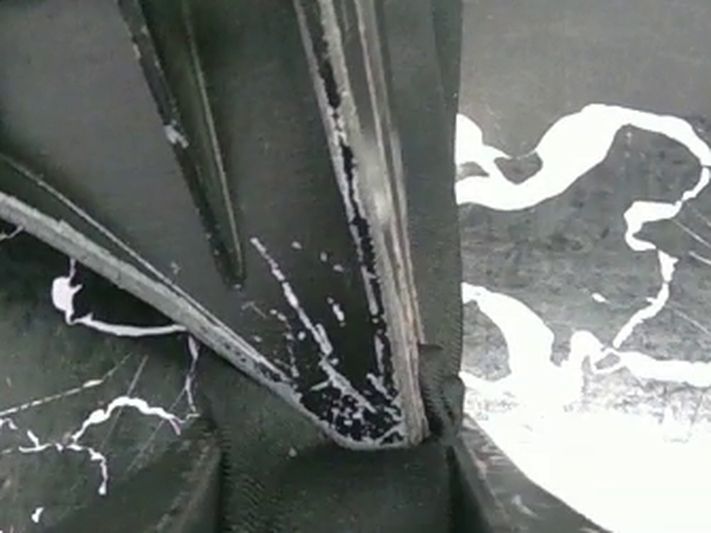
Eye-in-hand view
Q: Hey, which is nearer the camera, point [383, 251] or point [518, 139]? Tell me briefly.
A: Should be point [383, 251].
Q: How much further from the lens than point [136, 404] is point [591, 7] (cm)? Tell me briefly.
A: 3.0 cm behind.
Q: What distance is point [357, 266] from the camera at (cm)? Tell me briefly.
A: 11.7 cm.
Q: how far point [136, 404] from point [591, 7]
Give it in cm. Tell me briefly.
A: The distance is about 12.7 cm.
Q: distance from camera to point [49, 453] (cm)? Tell me briefly.
A: Depth: 15.0 cm.
Q: how far apart point [357, 266] and point [470, 54]
Give it in cm. Tell me briefly.
A: It comes to 8.1 cm.
